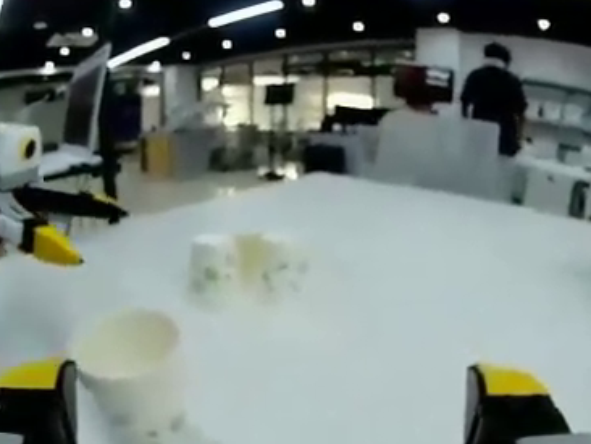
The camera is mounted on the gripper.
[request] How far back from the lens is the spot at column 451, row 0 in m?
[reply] 3.75 meters
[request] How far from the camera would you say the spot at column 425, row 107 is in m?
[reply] 2.87 meters
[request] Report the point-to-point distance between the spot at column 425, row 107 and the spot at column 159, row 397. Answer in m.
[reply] 3.20 meters
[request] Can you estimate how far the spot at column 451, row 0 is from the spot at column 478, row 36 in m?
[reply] 0.76 meters
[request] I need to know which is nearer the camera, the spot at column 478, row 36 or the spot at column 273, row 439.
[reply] the spot at column 273, row 439
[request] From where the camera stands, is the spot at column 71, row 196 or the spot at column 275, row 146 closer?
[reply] the spot at column 71, row 196
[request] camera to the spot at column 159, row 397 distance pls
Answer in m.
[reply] 0.17 meters
